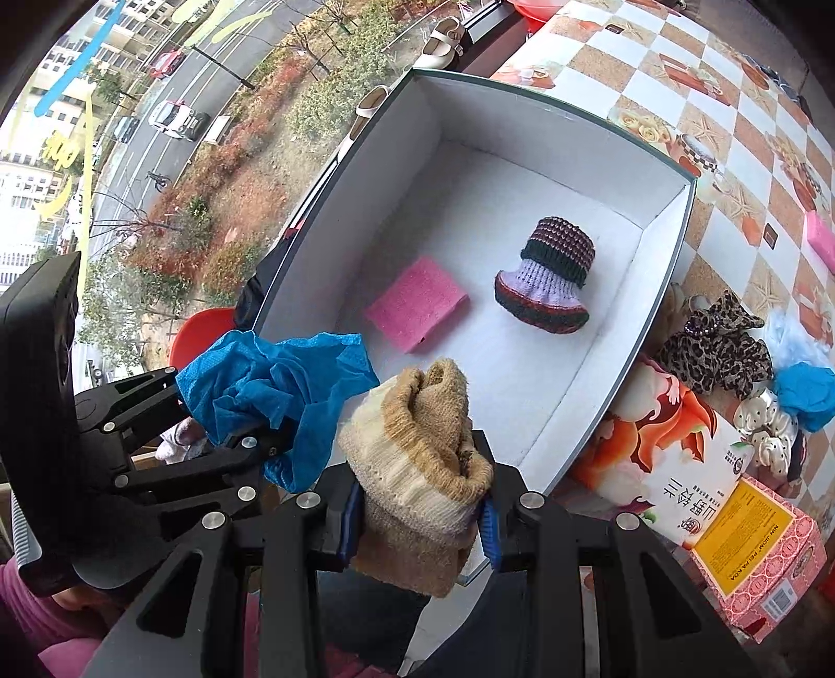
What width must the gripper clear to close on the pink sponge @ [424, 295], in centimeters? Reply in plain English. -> The pink sponge @ [424, 295] is roughly 4.6cm across.
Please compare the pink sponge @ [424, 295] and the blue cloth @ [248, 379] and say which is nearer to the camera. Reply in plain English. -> For the pink sponge @ [424, 295] versus the blue cloth @ [248, 379], closer to the camera is the blue cloth.
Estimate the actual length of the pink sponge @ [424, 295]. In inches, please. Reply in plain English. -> Lengthwise, the pink sponge @ [424, 295] comes in at around 2.6in.
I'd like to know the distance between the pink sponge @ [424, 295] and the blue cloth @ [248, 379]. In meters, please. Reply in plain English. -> The distance separating the pink sponge @ [424, 295] and the blue cloth @ [248, 379] is roughly 0.147m.
